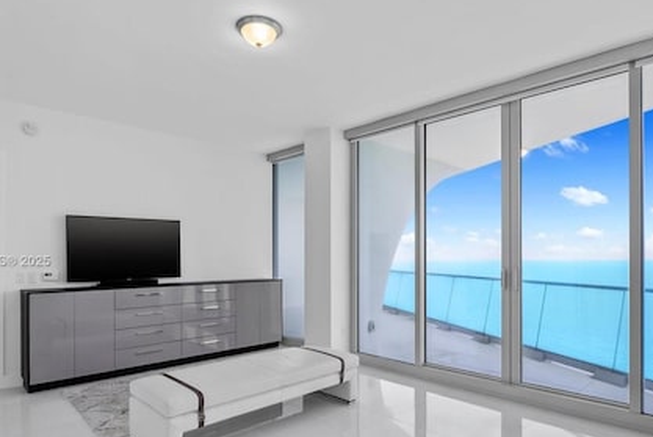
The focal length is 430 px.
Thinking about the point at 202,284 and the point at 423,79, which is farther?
the point at 202,284

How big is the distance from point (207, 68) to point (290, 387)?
2.62m

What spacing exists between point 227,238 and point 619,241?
4.61 metres

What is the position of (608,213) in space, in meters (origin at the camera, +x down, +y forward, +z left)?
(-0.03, 3.29, -2.25)

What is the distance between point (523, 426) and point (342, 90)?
10.6 feet

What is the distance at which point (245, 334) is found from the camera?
17.9ft

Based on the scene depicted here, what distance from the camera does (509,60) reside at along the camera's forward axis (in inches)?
135

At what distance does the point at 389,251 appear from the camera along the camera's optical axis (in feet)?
16.3

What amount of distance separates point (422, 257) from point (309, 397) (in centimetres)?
184

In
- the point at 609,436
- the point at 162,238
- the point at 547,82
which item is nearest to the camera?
the point at 609,436

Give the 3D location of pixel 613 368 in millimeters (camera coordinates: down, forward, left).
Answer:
(1240, 3265, -2366)

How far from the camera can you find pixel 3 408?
3.62 m

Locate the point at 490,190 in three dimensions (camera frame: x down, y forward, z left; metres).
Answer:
(-0.26, 4.05, -1.59)

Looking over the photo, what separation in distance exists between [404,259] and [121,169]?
3.43 meters

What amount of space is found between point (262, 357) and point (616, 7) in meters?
3.44

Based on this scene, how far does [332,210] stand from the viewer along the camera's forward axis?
5063 mm

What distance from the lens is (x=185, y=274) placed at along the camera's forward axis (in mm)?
5581

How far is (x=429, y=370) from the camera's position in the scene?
419 centimetres

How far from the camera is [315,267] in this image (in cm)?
520

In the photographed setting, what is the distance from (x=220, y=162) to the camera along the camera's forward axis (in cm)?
603

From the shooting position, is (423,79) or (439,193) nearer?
(423,79)

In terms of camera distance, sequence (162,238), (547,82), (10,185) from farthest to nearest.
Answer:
(162,238) > (10,185) > (547,82)

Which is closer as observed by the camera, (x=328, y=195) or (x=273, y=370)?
(x=273, y=370)
